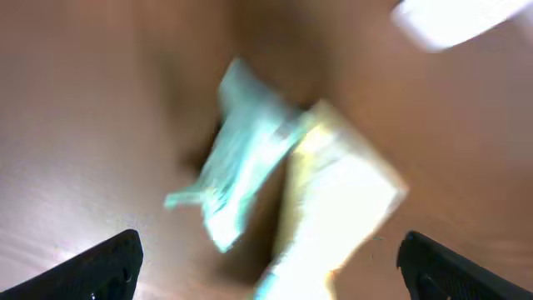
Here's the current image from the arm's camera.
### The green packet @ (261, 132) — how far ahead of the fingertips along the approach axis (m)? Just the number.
0.152

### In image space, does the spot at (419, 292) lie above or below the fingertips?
below

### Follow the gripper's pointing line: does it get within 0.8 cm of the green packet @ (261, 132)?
no

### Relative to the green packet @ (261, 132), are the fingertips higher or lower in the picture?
lower

